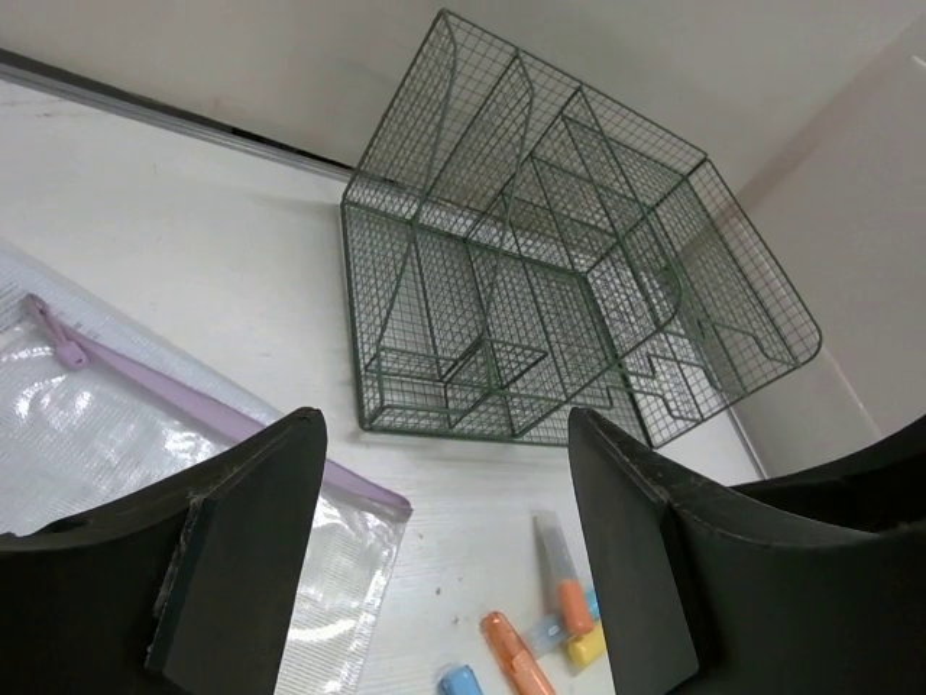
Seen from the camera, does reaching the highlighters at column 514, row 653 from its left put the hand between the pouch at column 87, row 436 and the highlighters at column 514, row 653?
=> Yes.
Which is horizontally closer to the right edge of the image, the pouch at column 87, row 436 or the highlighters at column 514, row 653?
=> The highlighters.
